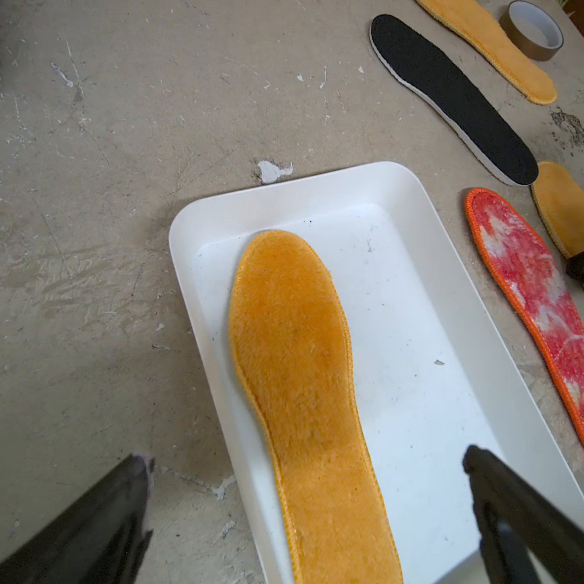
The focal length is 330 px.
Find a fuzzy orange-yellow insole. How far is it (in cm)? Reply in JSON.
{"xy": [290, 335], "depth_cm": 21.6}
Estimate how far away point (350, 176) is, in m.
0.244
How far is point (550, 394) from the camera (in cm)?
26.7
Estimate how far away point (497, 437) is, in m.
0.237
